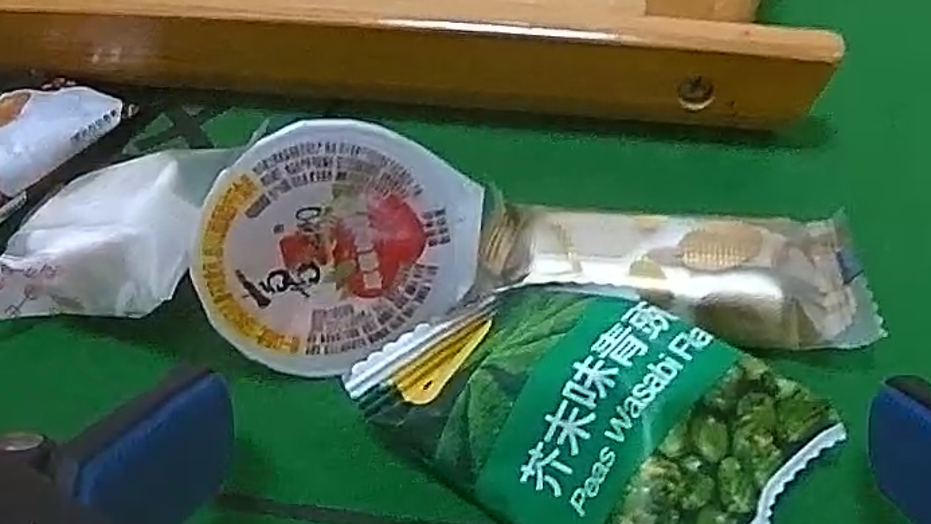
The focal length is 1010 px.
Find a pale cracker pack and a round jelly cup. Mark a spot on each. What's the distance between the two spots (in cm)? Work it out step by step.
Pale cracker pack: at (710, 266), depth ≈ 18.2 cm
Round jelly cup: at (341, 247), depth ≈ 17.1 cm
Offset in the image plane ≈ 6.5 cm
Depth offset = 18.2 - 17.1 = 1.1 cm
Straight-line distance = √(offset in the image plane² + depth offset²) = √(6.5² + 1.1²) = 6.6 cm
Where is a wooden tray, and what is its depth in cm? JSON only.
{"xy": [226, 51], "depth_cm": 22.6}
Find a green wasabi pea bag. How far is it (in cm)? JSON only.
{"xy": [654, 462], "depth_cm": 14.4}
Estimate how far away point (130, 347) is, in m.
0.180
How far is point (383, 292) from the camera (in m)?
0.176
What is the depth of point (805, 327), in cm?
17.7
